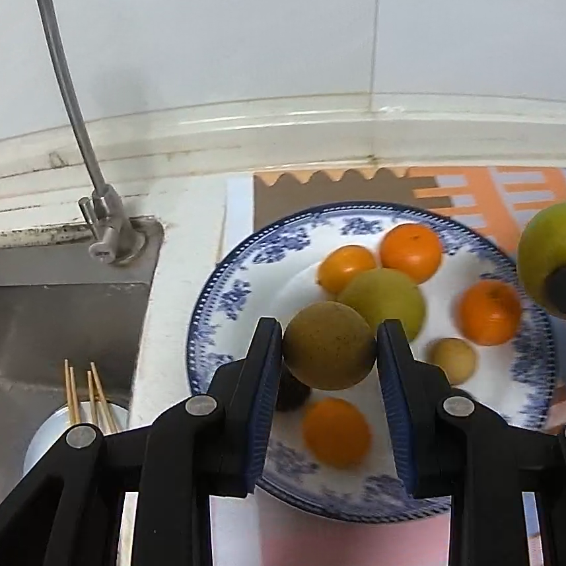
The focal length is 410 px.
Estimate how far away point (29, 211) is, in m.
0.32
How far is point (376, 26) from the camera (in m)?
0.30
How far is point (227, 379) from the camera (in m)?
0.09
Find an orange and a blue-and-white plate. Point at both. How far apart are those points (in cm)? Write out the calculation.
Orange: pixel (412, 247), depth: about 24.5 cm
Blue-and-white plate: pixel (269, 275), depth: about 26.0 cm
Difference across the image: about 9.2 cm
Depth difference = 26.0 - 24.5 = 1.5 cm
Total distance = sqrt(difference across the image^2 + depth difference^2) = sqrt(9.2^2 + 1.5^2) = 9.3 cm
